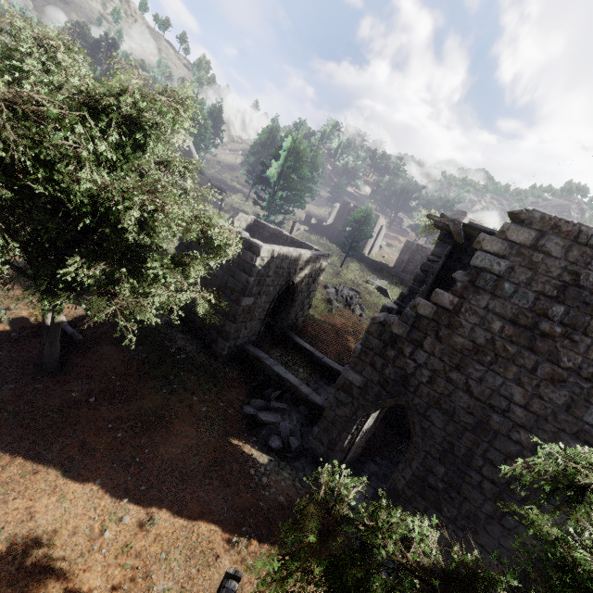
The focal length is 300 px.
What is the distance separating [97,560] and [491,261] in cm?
1054

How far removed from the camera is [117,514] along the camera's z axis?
6539 millimetres

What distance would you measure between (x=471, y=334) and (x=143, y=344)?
10742 millimetres

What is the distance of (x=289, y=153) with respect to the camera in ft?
85.9

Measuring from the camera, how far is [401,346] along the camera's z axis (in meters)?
8.38

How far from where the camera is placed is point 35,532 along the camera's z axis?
18.8 ft

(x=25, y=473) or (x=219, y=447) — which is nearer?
(x=25, y=473)

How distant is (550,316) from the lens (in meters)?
6.61

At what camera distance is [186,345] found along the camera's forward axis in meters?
12.2

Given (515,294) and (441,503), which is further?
(441,503)

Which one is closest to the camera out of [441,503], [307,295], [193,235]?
[193,235]

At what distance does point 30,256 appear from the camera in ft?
21.2

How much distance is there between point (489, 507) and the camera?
746 cm

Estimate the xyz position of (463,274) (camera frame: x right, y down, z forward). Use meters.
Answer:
(4.21, -0.55, 7.46)

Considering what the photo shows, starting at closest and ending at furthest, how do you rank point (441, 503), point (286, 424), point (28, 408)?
point (28, 408)
point (441, 503)
point (286, 424)

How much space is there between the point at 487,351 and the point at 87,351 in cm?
1187

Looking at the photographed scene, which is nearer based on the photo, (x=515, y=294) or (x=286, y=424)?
(x=515, y=294)

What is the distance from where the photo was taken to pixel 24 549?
5.48 metres

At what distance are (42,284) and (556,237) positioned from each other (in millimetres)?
11374

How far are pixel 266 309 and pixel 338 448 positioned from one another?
629 centimetres

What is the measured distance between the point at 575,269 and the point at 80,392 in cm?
1277

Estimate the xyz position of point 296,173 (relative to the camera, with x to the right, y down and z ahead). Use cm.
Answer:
(-4, -1091, 2636)

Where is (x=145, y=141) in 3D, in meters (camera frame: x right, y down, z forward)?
(-3.41, -3.49, 6.67)
